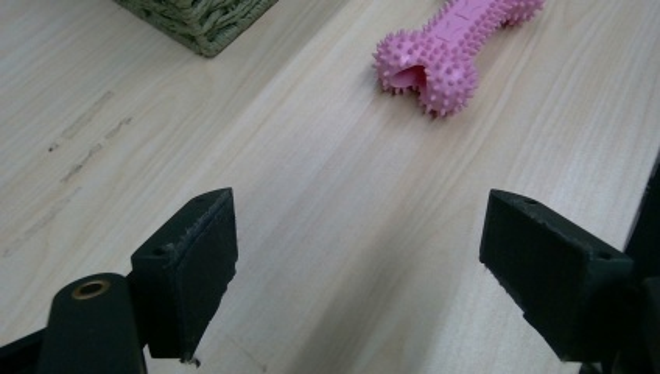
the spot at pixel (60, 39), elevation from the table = 0cm
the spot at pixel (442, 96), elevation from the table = 2cm
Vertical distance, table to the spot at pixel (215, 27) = 2cm
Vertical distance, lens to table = 17cm
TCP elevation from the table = 6cm
